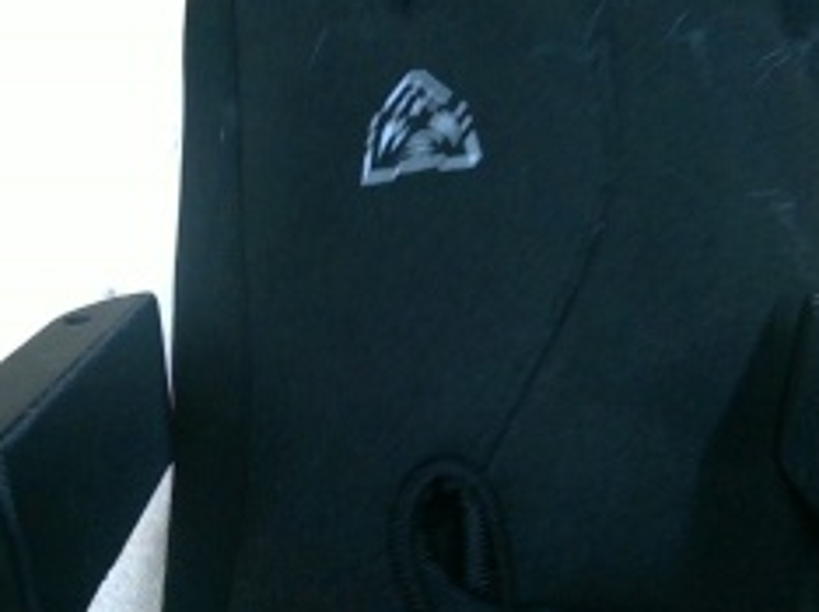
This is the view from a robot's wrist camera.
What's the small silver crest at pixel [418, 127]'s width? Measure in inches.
0.6 in
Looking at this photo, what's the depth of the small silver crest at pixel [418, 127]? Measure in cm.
11.0 cm
